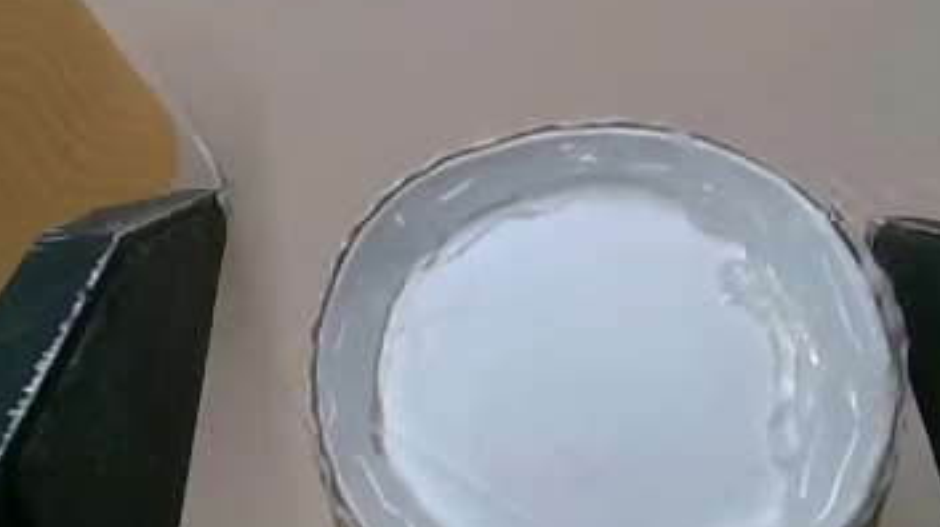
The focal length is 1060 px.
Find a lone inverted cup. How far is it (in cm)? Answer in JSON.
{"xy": [611, 379], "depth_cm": 9.2}
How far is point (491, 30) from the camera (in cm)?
22.7
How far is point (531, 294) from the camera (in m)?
0.10
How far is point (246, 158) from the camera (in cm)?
21.4
